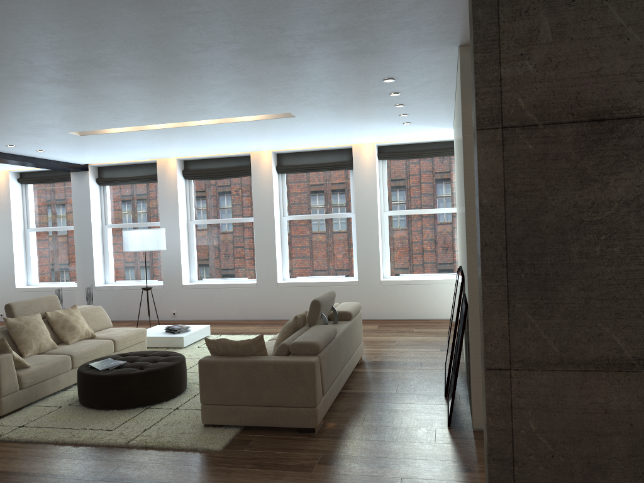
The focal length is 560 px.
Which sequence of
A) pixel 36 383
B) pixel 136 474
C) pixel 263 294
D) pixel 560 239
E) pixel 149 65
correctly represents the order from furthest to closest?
pixel 263 294
pixel 36 383
pixel 149 65
pixel 136 474
pixel 560 239

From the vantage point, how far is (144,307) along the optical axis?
34.5 feet

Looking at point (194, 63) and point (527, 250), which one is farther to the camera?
point (194, 63)

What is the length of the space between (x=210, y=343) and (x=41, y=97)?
9.54 ft

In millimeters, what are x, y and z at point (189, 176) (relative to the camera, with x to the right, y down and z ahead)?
(-2487, -1223, 10476)

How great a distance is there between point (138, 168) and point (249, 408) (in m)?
7.41

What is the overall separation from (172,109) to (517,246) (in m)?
4.75

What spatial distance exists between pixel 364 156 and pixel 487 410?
746 centimetres

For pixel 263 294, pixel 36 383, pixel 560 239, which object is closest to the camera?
pixel 560 239

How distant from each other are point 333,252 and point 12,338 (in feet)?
17.8

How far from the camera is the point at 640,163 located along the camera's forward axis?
220cm

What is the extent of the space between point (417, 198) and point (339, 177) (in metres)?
1.44

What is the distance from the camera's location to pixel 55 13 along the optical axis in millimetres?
3340

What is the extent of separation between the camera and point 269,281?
996cm

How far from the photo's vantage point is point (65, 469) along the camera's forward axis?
13.1 ft

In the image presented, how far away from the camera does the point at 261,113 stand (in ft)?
21.4

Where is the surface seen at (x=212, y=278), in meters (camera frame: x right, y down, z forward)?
(-2.07, 0.71, 10.51)

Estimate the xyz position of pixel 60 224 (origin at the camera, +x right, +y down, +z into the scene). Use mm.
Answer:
(-5285, -337, 11280)

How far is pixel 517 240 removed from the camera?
2309 millimetres

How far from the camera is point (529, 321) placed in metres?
2.31

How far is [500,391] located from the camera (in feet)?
7.70

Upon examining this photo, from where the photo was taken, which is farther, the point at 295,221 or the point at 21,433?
the point at 295,221
